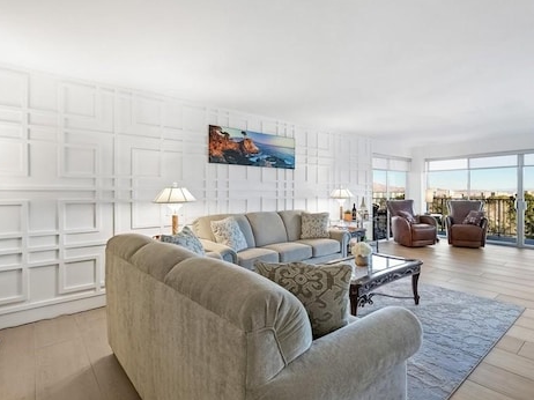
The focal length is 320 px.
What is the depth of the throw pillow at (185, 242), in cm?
252.5
